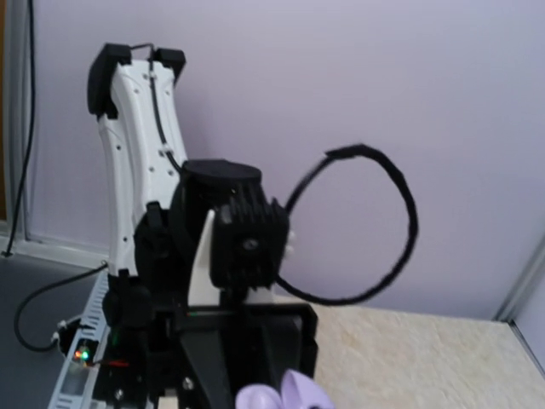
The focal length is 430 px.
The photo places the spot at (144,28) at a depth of 58.8 cm.
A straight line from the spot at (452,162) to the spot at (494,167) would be 8.9 cm long.
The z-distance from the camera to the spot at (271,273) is 21.1 cm.
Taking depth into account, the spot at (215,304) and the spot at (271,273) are 5.4 cm apart.
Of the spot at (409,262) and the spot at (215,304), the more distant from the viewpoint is the spot at (409,262).
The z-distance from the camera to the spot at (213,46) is 60.8 cm.
